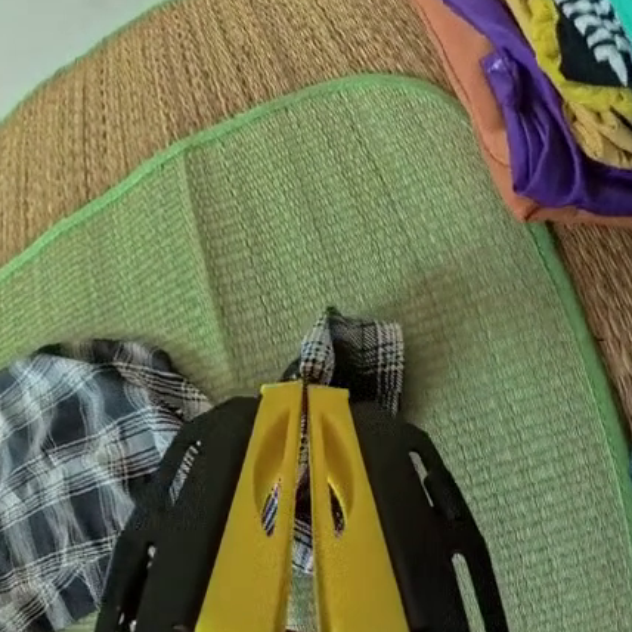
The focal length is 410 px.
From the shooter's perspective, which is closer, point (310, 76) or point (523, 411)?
point (523, 411)

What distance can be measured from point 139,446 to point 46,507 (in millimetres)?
103

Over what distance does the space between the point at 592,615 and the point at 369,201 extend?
9.26 inches

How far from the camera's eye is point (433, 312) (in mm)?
194

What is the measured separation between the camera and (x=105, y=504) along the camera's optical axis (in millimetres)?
217

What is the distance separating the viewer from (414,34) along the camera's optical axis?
0.807 ft

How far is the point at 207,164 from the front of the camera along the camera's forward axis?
0.26 meters

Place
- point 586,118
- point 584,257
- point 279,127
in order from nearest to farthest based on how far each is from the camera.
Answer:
point 586,118 → point 584,257 → point 279,127

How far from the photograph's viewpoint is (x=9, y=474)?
24.9 cm

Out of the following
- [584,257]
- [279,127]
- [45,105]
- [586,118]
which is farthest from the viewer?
[45,105]

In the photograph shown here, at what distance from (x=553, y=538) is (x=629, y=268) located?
0.449ft

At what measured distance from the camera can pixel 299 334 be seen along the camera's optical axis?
0.696 ft

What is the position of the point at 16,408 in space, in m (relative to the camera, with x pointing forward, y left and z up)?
(0.260, 0.229, -0.060)

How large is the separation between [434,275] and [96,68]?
37.6cm

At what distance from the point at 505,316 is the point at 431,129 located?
11.3 centimetres

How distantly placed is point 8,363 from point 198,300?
190 millimetres

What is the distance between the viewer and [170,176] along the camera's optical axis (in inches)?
10.38

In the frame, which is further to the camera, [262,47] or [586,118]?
[262,47]

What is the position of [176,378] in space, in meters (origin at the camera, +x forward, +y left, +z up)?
(0.218, 0.077, -0.033)

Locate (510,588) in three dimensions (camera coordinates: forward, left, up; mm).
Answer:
(147, -91, -119)

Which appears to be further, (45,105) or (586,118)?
(45,105)

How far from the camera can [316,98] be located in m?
0.25

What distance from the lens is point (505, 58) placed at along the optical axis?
0.525 feet
